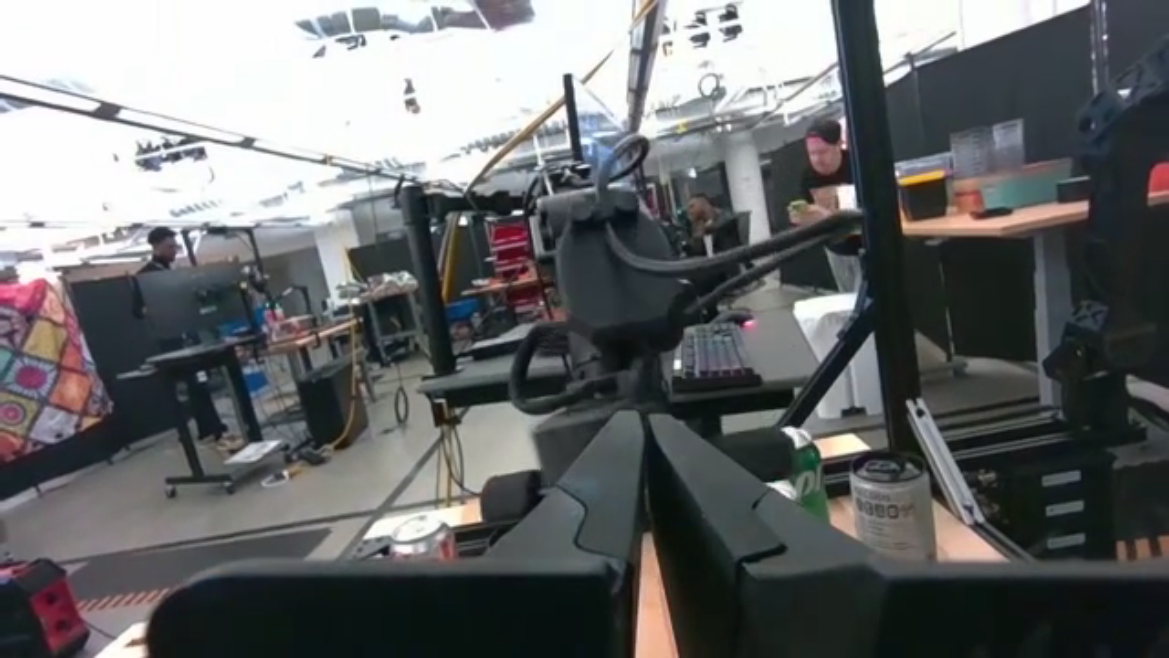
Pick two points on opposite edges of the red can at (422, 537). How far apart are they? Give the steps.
Physical size ≈ 6.4 cm
Edges: (389, 537), (453, 537)
Size in the image = 453 - 389 = 64 px
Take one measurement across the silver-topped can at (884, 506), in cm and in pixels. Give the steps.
Physical size ≈ 5.5 cm
Edges: (856, 509), (932, 502)
Size in the image = sqrt((932 - 856)^2 + (509 - 502)^2) = 76 px
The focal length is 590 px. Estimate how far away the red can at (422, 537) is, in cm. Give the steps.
Depth = focal length * physical size / size in the image = 590 * 6.4 / 64 = 59.0 cm
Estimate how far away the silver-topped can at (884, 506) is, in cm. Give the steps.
Depth = focal length * physical size / size in the image = 590 * 5.5 / 76 = 42.7 cm
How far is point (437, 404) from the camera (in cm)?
125.1
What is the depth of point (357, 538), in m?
2.86
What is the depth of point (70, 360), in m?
4.86
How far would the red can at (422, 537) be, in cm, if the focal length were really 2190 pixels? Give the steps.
Depth = focal length * physical size / size in the image = 2190 * 6.4 / 64 = 219.0 cm
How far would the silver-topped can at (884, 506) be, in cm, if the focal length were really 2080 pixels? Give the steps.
Depth = focal length * physical size / size in the image = 2080 * 5.5 / 76 = 150.5 cm
